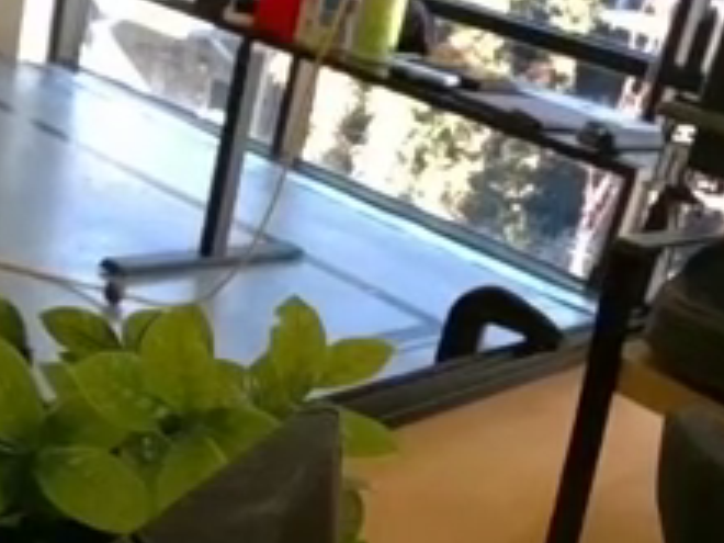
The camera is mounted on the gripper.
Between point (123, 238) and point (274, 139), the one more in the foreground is point (123, 238).
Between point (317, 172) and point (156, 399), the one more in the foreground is point (156, 399).
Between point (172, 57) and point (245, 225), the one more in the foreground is point (245, 225).
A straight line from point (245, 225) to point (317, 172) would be 0.43 m long.
